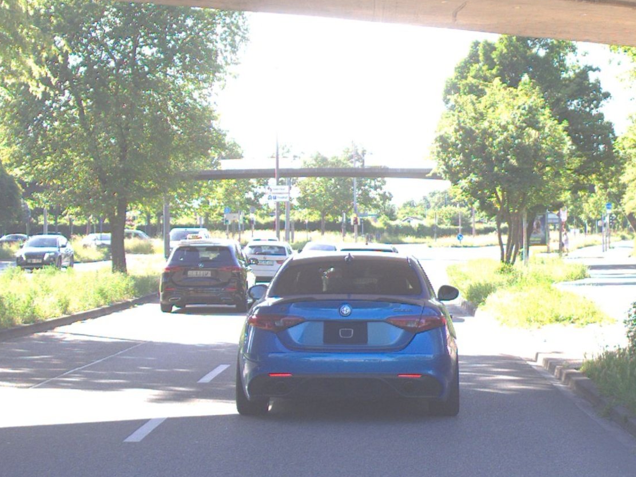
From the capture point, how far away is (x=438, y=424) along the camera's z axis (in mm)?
16299

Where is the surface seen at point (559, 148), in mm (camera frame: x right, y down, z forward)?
(7756, -2853, 62735)

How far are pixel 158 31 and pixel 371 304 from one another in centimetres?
3895

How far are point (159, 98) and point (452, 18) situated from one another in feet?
84.1

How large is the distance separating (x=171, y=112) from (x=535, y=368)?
30.9 meters

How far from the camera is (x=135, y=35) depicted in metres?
52.5

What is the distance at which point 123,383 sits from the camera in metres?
20.2

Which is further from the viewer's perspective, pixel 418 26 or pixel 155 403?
pixel 418 26

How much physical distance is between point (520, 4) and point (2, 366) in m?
8.58

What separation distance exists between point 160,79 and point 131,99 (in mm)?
999

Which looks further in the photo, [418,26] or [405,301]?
[418,26]

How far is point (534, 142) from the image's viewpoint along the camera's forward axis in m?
61.5

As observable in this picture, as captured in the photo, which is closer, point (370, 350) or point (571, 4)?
point (370, 350)

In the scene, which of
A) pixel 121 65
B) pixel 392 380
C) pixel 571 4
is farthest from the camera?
pixel 121 65

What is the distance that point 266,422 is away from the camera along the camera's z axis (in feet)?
53.3

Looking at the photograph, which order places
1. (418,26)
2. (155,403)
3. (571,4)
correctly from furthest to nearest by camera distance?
(418,26) → (571,4) → (155,403)

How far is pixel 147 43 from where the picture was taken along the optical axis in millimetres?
53002

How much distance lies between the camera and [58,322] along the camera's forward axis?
106 feet

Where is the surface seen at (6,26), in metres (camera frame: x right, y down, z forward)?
(-5.25, -3.56, 33.30)

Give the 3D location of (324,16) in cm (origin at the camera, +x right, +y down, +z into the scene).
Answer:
(9, -307, 2734)

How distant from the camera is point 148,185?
179 ft

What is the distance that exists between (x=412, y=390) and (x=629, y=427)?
1960 millimetres

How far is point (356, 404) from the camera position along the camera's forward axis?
15423 millimetres
